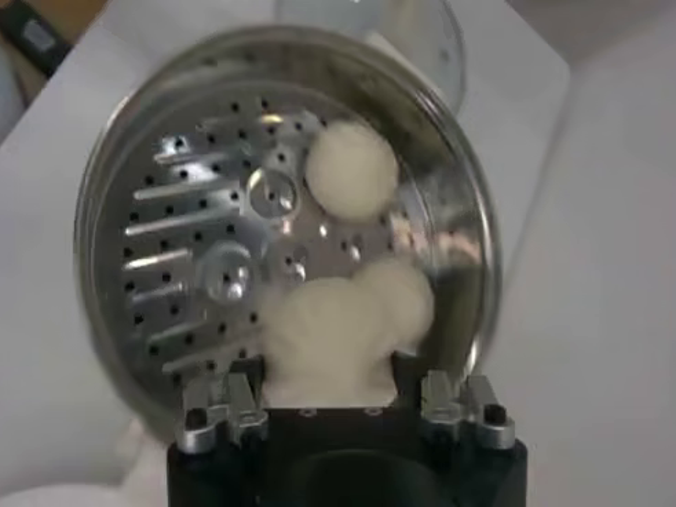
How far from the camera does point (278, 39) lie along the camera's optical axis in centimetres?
29.6

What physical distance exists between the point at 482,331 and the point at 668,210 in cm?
33.1

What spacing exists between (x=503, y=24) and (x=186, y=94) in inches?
23.01

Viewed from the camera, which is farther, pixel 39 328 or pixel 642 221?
pixel 642 221

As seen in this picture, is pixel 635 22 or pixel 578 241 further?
pixel 635 22

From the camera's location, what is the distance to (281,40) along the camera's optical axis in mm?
297

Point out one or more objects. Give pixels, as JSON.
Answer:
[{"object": "held bun", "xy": [326, 338]}]

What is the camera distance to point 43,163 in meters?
0.418

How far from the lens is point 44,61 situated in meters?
1.032

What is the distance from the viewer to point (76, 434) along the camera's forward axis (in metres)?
0.399

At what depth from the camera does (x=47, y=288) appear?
40.5 cm

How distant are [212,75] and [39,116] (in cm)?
22.8

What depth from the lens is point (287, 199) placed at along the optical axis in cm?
36.1

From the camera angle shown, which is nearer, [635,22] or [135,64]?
[135,64]

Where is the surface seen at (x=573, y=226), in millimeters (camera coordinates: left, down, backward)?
(-315, -36, -627)

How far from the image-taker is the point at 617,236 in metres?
0.567

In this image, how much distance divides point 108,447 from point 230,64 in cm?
35.8

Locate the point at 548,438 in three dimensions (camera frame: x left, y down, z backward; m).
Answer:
(-0.225, 0.198, -0.494)
